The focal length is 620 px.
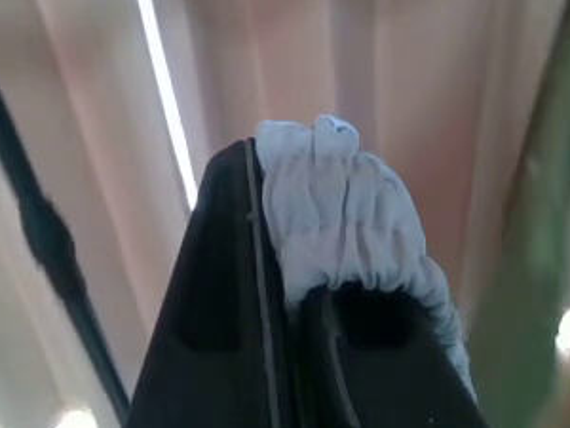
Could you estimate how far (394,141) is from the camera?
66.7cm

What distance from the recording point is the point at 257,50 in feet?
1.882

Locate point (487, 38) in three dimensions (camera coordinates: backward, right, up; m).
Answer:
(-0.601, 0.194, 0.169)

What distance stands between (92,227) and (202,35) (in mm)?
265

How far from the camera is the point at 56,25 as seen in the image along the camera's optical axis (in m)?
0.510

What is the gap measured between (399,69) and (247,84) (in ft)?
0.491

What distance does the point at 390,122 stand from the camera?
0.653 metres

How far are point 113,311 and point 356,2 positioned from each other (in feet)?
1.609

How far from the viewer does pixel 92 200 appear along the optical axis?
65.5 cm

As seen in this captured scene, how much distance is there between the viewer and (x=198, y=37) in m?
0.550

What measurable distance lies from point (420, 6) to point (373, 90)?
93 mm

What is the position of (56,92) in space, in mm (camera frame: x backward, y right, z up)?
(-556, -216, 115)

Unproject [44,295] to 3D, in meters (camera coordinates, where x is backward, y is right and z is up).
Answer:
(-0.722, -0.291, -0.099)

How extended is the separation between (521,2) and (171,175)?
37.8 cm

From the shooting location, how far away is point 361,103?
0.627 m

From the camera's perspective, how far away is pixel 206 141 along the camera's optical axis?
0.630 meters

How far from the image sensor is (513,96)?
0.652 meters

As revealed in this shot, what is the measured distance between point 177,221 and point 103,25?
25.1 centimetres
